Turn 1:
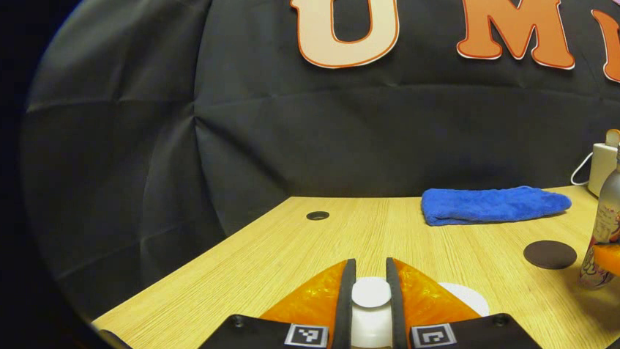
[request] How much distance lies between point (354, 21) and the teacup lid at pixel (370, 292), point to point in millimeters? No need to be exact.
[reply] 645
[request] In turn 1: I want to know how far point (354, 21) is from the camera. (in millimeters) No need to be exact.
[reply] 482
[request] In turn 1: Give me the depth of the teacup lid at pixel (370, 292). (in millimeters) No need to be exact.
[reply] 101
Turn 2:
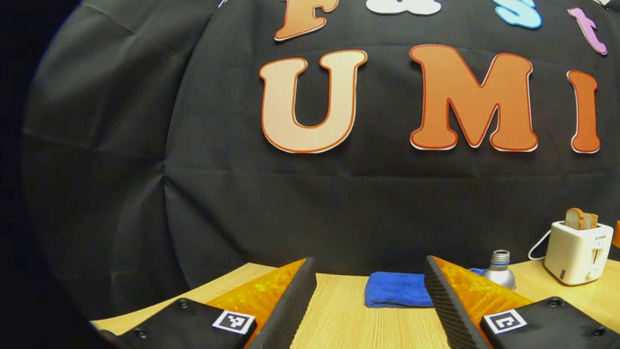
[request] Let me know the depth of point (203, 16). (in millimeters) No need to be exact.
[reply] 664
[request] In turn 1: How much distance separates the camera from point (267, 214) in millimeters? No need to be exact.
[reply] 609
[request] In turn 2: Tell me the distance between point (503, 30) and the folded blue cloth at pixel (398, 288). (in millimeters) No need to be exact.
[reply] 869
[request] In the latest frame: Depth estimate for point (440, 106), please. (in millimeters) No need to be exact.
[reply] 476
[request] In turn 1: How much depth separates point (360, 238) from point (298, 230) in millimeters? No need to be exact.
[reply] 68
